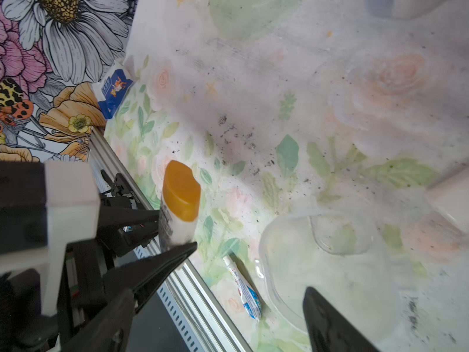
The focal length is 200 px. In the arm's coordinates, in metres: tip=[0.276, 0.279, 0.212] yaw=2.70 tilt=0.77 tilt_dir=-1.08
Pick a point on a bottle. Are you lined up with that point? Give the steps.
Bottle: pixel (180, 188)
Going straight down, the gripper lands at: (315, 221)
Error right in the picture: about -0.057 m
Error up in the picture: about 0.045 m
Picture right, in the arm's axes = (cos(yaw), sin(yaw)) = (cos(2.70), sin(2.70)) = (-0.904, 0.427)
Picture up, in the arm's axes = (-sin(yaw), cos(yaw)) = (-0.427, -0.904)
Move = error right * picture right + error up * picture up = -0.057 * (-0.904, 0.427) + 0.045 * (-0.427, -0.904) = (0.032, -0.065) m
New position = tip + move = (0.276, 0.279) + (0.032, -0.065) = (0.308, 0.214) m
Distance to move = sqrt(0.032^2 + (-0.065)^2) = 0.072 m
Lined up (within 0.02 m)? 0.072 >= 0.02, so no
